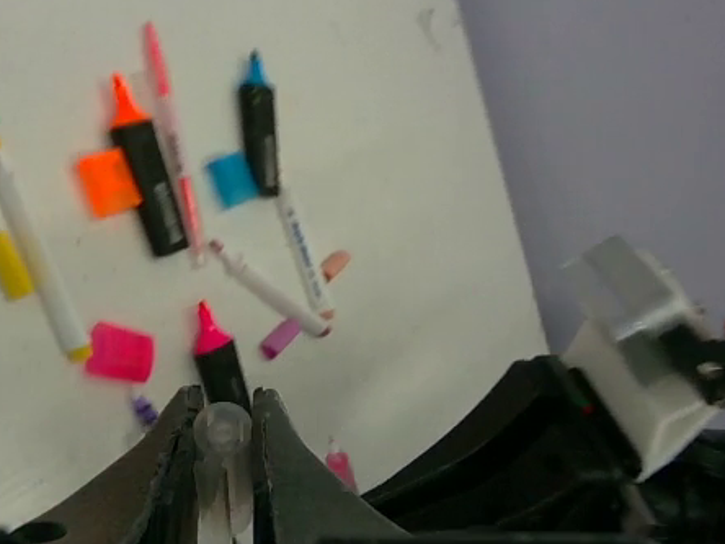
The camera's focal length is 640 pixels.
- Suppose I rotate this shot 90° counterclockwise to make it portrait. Will the small translucent cap at x=222, y=423 sit lower or higher in the frame than the orange cap at x=108, y=183?
= higher
- Someone behind the camera is looking at the orange-tipped highlighter at x=152, y=191. Which way should they turn their head to see the yellow cap at x=4, y=263, right or left?
= left
- Would the test x > width / 2 evaluate to true for the yellow cap at x=4, y=263?
= no
- With image rows numbered from the top starting at zero, is the row number of the yellow cap at x=4, y=263 larger than that of the blue-tipped highlighter at x=258, y=136?
= yes
- If an ultrasonic sensor beside the lens pinged both, which echo would return first: the blue cap at x=232, y=180 or the small translucent cap at x=222, y=423?
= the small translucent cap
- If one arm comes in from the left edge of the photo and another from the right, which arm is nearer to the orange-tipped highlighter at x=152, y=191, left or right?
= left
